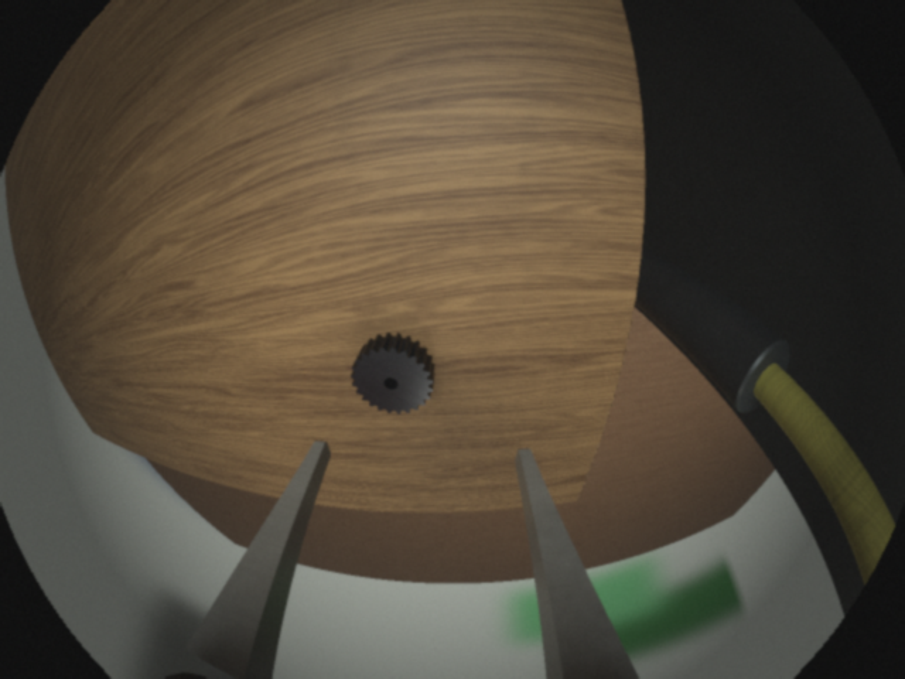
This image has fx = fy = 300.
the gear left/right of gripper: left
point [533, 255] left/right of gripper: right
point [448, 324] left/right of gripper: right
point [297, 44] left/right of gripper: left
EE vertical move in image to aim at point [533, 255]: up
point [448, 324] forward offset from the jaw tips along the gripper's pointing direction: 9.0 cm
